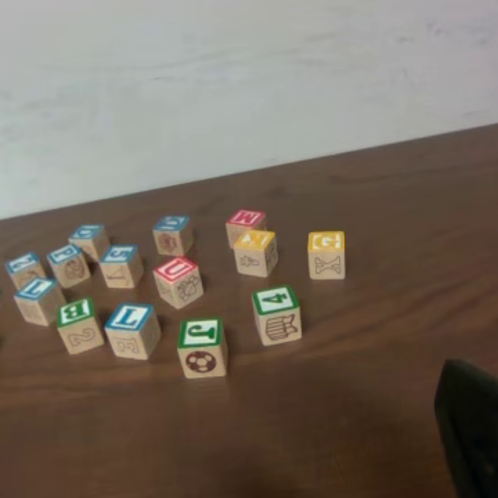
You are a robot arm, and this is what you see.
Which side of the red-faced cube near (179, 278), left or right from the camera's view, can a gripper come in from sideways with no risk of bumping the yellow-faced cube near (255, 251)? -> left
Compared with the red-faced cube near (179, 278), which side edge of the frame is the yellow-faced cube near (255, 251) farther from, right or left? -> left
